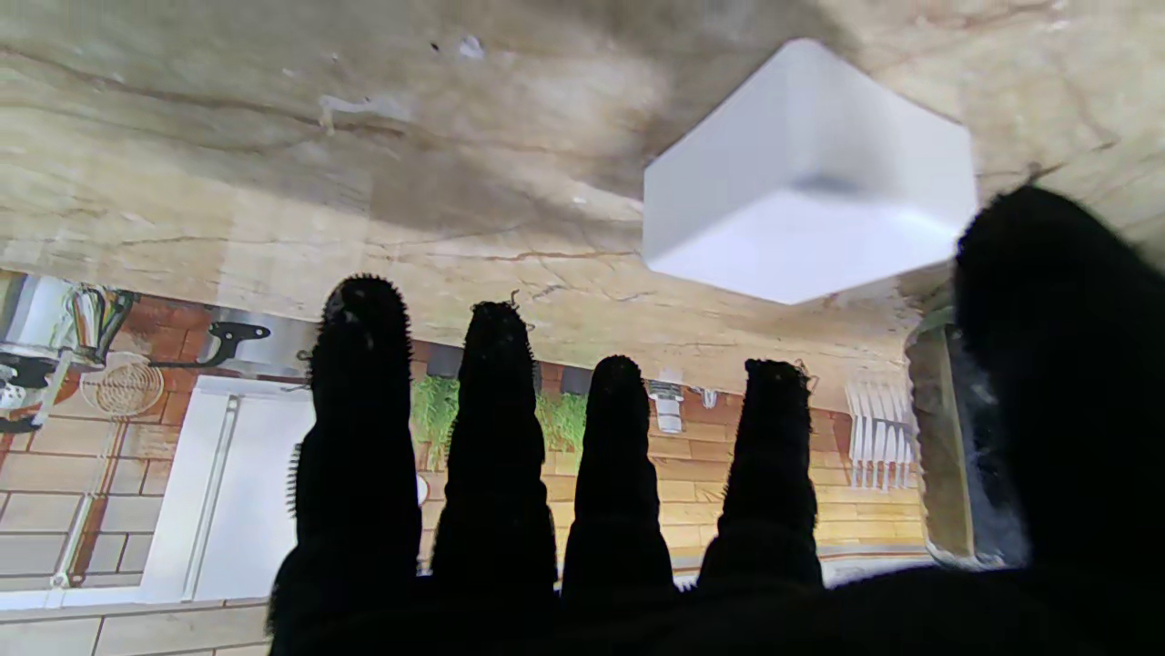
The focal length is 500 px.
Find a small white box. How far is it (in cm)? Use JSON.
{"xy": [811, 192], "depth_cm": 9.6}
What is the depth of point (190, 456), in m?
0.426
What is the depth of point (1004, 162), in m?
0.130
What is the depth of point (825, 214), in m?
0.103
